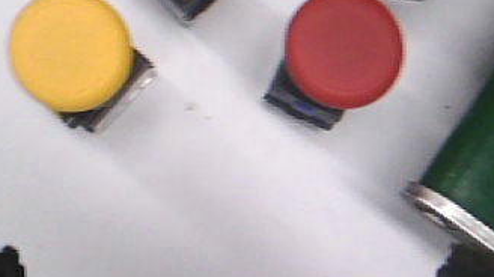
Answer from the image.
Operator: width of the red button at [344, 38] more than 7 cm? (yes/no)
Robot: no
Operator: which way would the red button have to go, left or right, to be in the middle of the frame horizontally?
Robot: left
